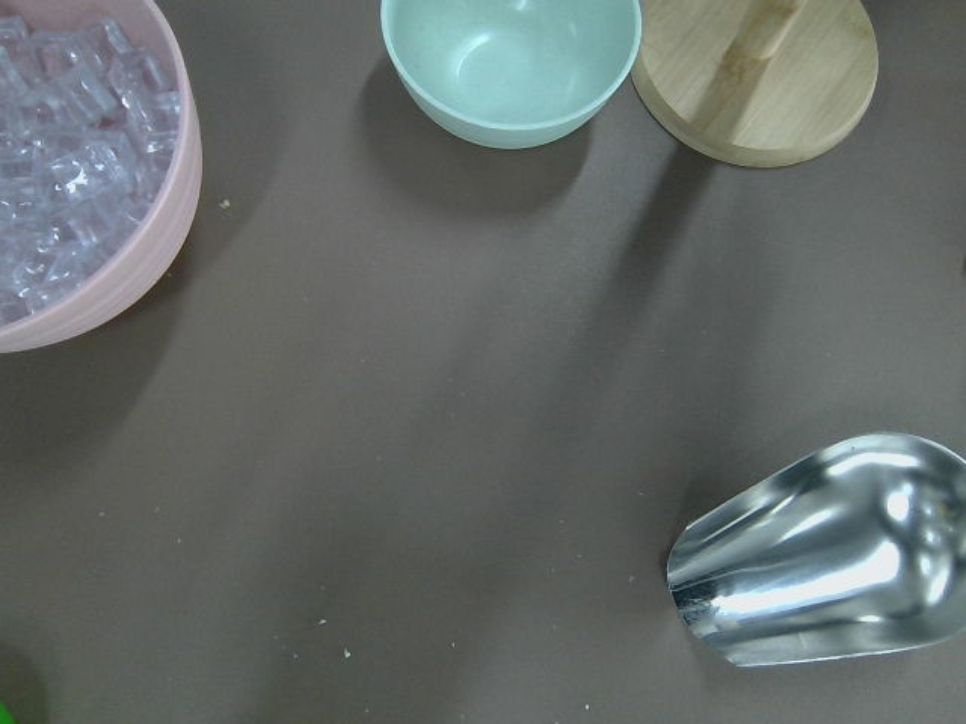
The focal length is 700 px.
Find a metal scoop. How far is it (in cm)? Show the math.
Location: (824, 552)
Endpoints: (808, 456), (832, 660)
Span in the image = √((832 - 808)² + (660 - 456)²) = 205 px
Real span ≈ 9.5 cm
Distance = focal length × real span / span in the image = 700 × 9.5 / 205 = 32.4 cm
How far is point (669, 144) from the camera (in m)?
0.409
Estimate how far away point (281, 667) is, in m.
0.336
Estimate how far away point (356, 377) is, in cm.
37.0
